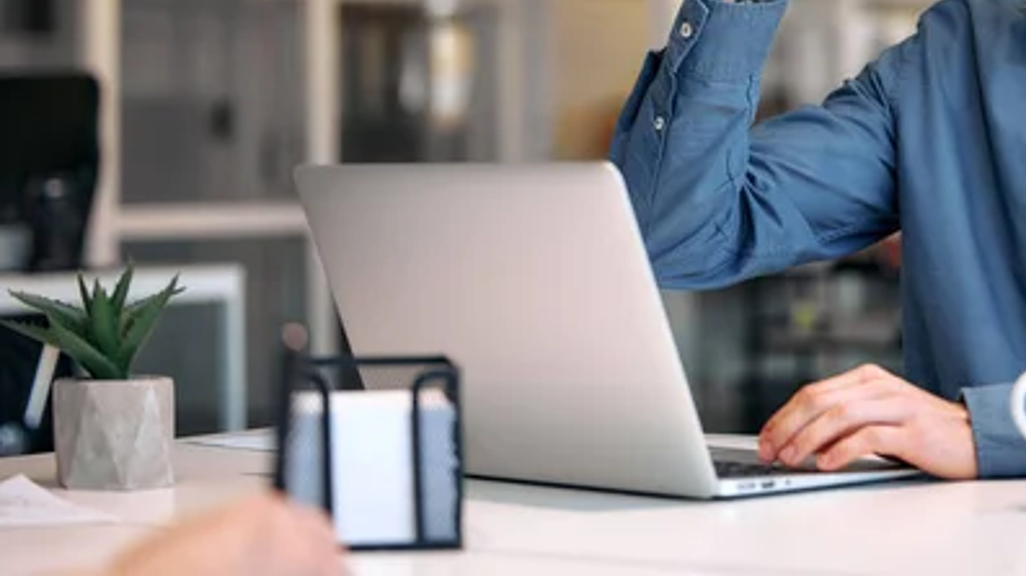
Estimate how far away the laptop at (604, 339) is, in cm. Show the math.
Edge pixels: (295, 175), (913, 472)
Physical size ~ 40.7 cm
Size in pixels = sqrt((913 - 295)**2 + (472 - 175)**2) = 686 px
Focal length ~ 3640 px
Distance from the camera = focal length * physical size / size in pixels = 3640 * 40.7 / 686 = 216.0 cm
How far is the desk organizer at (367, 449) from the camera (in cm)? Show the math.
Edge pixels: (367, 357), (367, 549)
Physical size ~ 10.5 cm
Size in pixels = 549 - 357 = 192 px
Distance from the camera = focal length * physical size / size in pixels = 3640 * 10.5 / 192 = 199.1 cm
